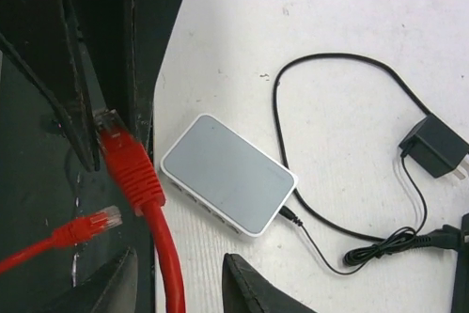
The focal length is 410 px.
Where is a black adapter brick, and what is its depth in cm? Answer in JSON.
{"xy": [432, 143], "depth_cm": 37.3}
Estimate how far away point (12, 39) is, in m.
0.092
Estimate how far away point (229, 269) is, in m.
0.127
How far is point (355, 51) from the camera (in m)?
0.418
